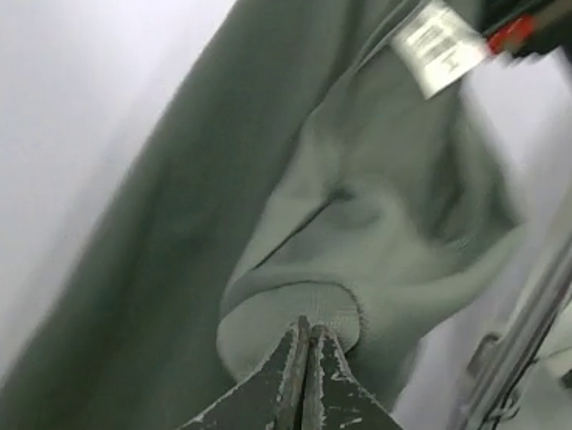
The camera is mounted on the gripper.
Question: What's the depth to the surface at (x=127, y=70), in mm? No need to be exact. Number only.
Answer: 555

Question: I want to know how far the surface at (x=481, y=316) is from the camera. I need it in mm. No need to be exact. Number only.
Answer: 740

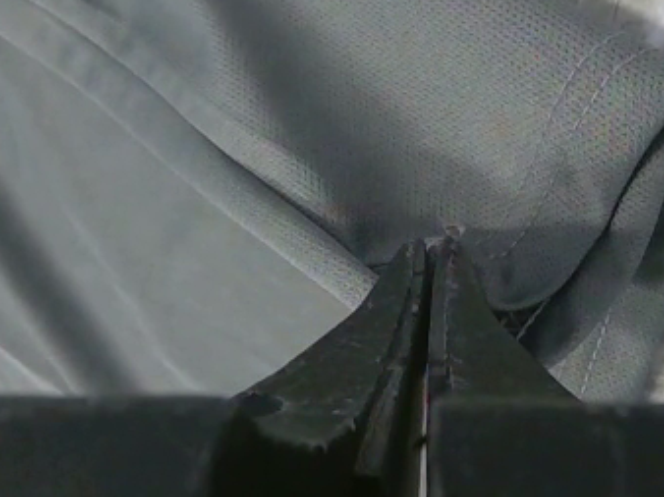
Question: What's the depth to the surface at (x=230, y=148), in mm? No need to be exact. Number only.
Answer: 222

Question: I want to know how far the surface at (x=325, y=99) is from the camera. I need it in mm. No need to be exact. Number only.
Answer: 201

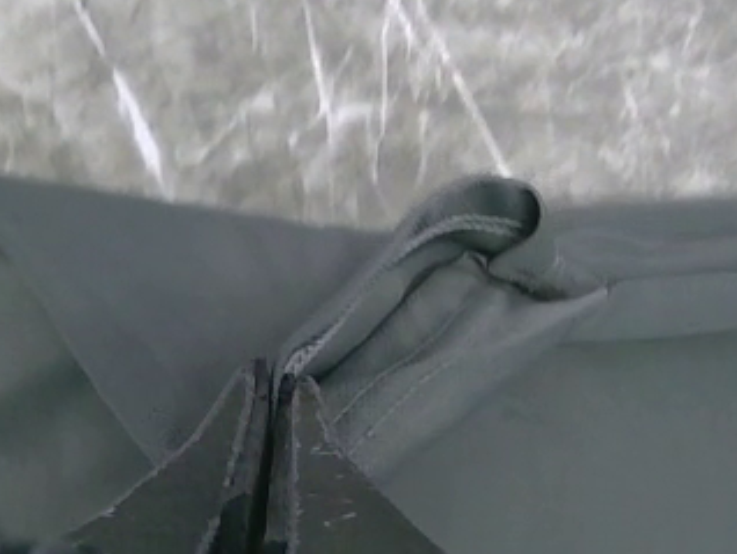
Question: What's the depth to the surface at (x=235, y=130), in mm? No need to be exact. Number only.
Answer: 273

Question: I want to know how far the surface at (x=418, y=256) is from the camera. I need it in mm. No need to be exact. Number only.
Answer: 256

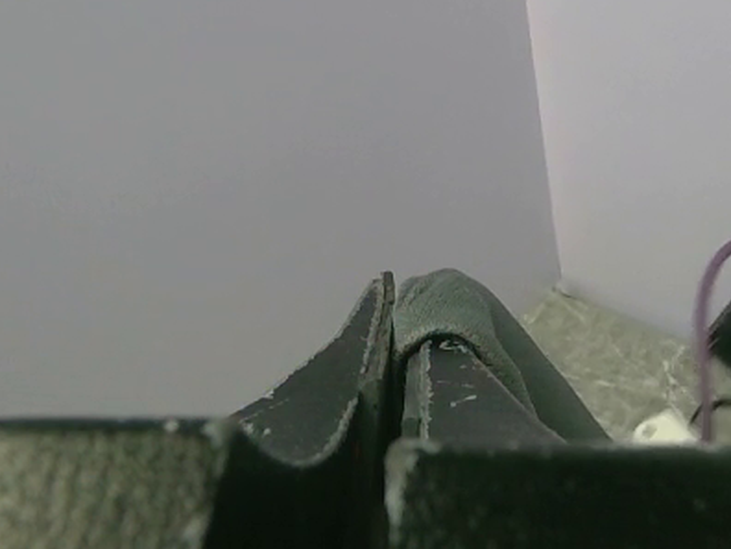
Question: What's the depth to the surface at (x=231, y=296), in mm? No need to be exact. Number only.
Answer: 725

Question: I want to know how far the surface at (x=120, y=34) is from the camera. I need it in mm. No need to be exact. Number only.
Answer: 577

